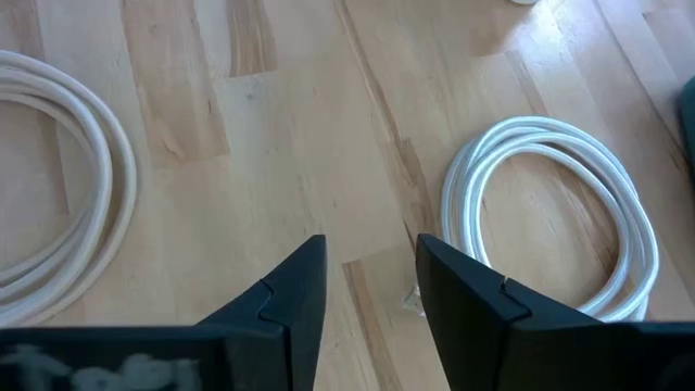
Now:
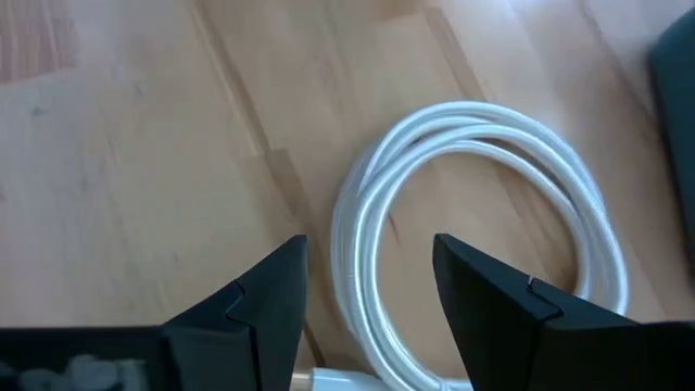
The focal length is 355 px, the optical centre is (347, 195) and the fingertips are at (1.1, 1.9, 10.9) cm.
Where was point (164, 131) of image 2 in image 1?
[330, 120]
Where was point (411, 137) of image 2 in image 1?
[497, 139]
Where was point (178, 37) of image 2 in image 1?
[340, 57]
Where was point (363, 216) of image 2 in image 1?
[470, 187]
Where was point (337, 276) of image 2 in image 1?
[447, 230]
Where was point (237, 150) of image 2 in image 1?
[376, 137]
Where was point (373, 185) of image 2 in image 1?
[472, 169]
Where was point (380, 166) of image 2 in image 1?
[478, 157]
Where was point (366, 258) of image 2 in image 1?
[471, 222]
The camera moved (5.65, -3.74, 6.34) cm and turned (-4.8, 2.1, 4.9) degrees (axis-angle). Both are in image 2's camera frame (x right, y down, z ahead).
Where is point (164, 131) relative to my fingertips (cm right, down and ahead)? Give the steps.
Match in image 1: (330, 120)
Lens distortion: small
With the camera's turn undone = (330, 120) rotated by (4.8, -2.1, -4.9) degrees = (309, 90)
Parallax in x = 309 − 164 = 145 px
Pixels from centre = 309 − 347 = -38 px
Depth = (focal length × move right − pixels from centre × move ahead) ÷ parallax = (355 × 5.65 − (-38) × 6.34) ÷ 145 = (2005.75 − (-240.92)) ÷ 145 = 2246.67 ÷ 145 = 15.5 cm
Right of the camera = (x − centre x) × depth ÷ focal length = (164 − 347) × 15.5 ÷ 355 = -8.0 cm
Down from the camera = (y − centre y) × depth ÷ focal length = (131 − 195) × 15.5 ÷ 355 = -2.8 cm
From the fingertips = (right, down, depth) − fingertips = (-8.0, -2.8, 15.5) − (1.1, 1.9, 10.9) = (-9.1, -4.7, 4.6) cm
If I closed now, would that point be between the fingertips? no
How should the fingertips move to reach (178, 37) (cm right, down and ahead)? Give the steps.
Match in image 1: (340, 57)
Lens distortion: small
With the camera's turn undone = (340, 57) rotated by (4.8, -2.1, -4.9) degrees = (313, 23)
Parallax in x = 313 − 178 = 135 px
Pixels from centre = 313 − 347 = -34 px
Depth = (focal length × move right − pixels from centre × move ahead) ÷ parallax = (355 × 5.65 − (-34) × 6.34) ÷ 135 = (2005.75 − (-215.56)) ÷ 135 = 2221.31 ÷ 135 = 16.5 cm
Right of the camera = (x − centre x) × depth ÷ focal length = (178 − 347) × 16.5 ÷ 355 = -7.9 cm
Down from the camera = (y − centre y) × depth ÷ focal length = (37 − 195) × 16.5 ÷ 355 = -7.3 cm
From the fingertips = (right, down, depth) − fingertips = (-7.9, -7.3, 16.5) − (1.1, 1.9, 10.9) = (-9.0, -9.2, 5.6) cm
If I closed now, would that point be between the fingertips? no
